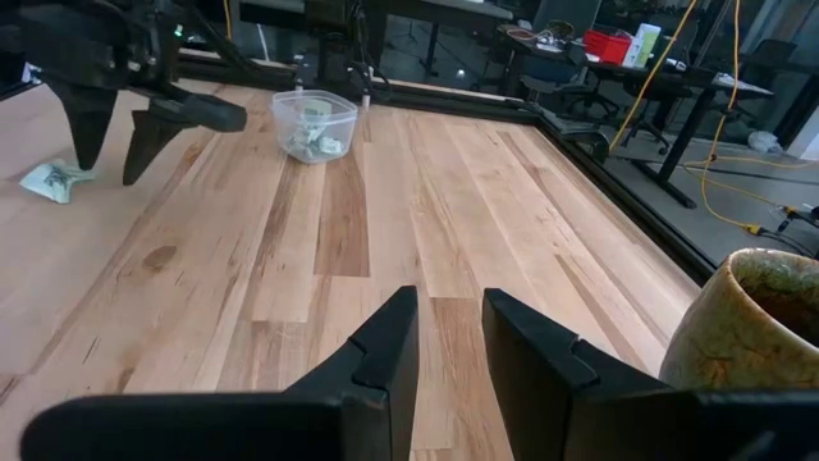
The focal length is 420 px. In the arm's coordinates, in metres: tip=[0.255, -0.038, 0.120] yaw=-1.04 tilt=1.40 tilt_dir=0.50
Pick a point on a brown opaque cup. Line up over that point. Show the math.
Brown opaque cup: pixel (744, 345)
Where the gripper would land: below the picture
Gap right in the picture ≈ 0.142 m
Gap up in the picture ≈ 0.046 m
Picture right, in the arm's axes = (cos(yaw), sin(yaw)) = (cos(-1.04), sin(-1.04)) = (0.506, -0.862)
Picture up, in the arm's axes = (-sin(yaw), cos(yaw)) = (0.862, 0.506)
Move = gap right * picture right + gap up * picture up = 0.142 * (0.506, -0.862) + 0.046 * (0.862, 0.506) = (0.112, -0.099) m
Goal = tip + move = (0.255, -0.038) + (0.112, -0.099) = (0.367, -0.137) m
Distance to move = sqrt(0.112^2 + (-0.099)^2) = 0.149 m
Lined up before moving (within 0.02 m)? 0.149 >= 0.02, so no
